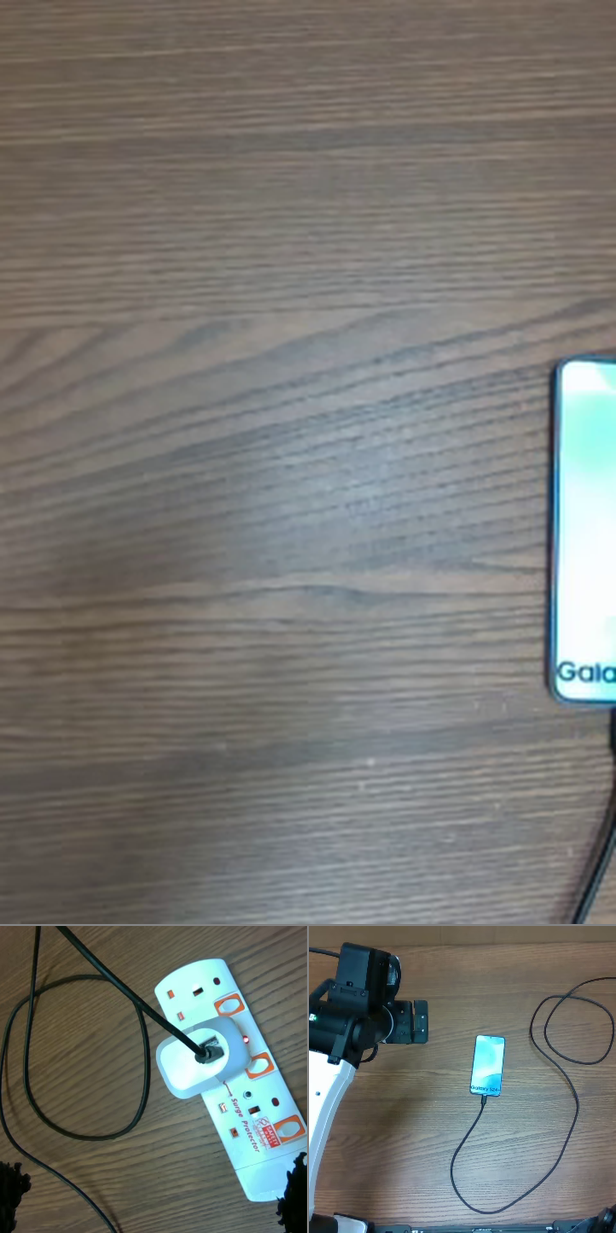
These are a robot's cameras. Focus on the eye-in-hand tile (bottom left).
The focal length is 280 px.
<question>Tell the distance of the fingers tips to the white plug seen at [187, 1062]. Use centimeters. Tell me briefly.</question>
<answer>approx 12.5 centimeters</answer>
